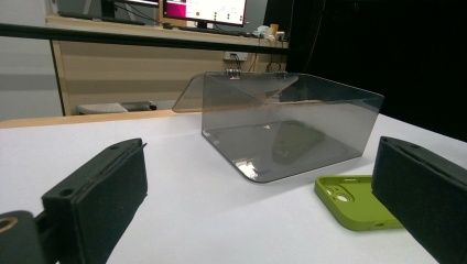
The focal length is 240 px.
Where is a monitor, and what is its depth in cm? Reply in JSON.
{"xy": [223, 12], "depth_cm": 178.3}
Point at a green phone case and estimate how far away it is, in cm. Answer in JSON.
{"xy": [344, 193], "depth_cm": 27.8}
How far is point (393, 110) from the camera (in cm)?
131.1
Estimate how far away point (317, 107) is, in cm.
27.3
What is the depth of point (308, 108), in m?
0.266
